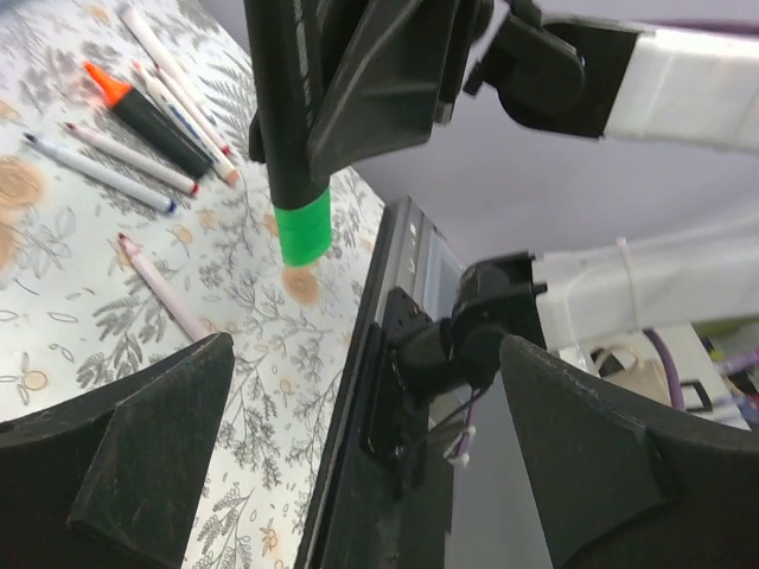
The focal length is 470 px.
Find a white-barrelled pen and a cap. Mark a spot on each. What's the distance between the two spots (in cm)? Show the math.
White-barrelled pen: pixel (107, 145), depth ≈ 29.1 cm
Cap: pixel (304, 228), depth ≈ 17.1 cm
Offset in the image plane ≈ 15.8 cm
Depth offset = 29.1 − 17.1 = 12.0 cm
Distance = √(offset in the image plane² + depth offset²) = √(15.8² + 12.0²) = 19.8 cm
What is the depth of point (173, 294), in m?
0.277
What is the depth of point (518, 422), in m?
0.130
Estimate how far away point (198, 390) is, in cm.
12.0
